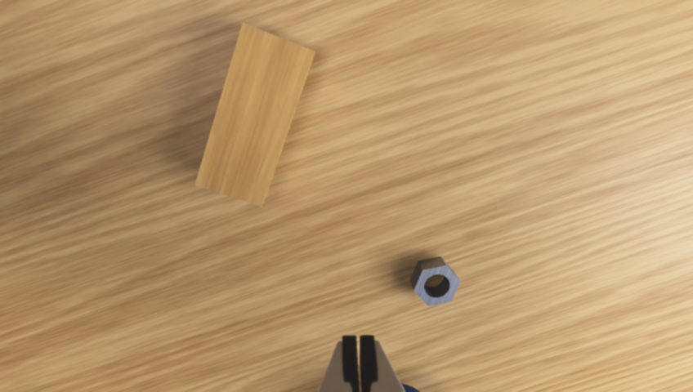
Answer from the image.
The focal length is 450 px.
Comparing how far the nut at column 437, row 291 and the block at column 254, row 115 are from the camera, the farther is the nut.
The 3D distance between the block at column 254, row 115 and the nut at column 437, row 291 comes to 157 millimetres.
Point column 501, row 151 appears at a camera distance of 268 millimetres.
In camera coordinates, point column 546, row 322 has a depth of 305 millimetres.
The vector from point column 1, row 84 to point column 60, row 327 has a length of 151 millimetres.
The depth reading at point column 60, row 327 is 286 millimetres.
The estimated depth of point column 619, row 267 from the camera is 295 millimetres.
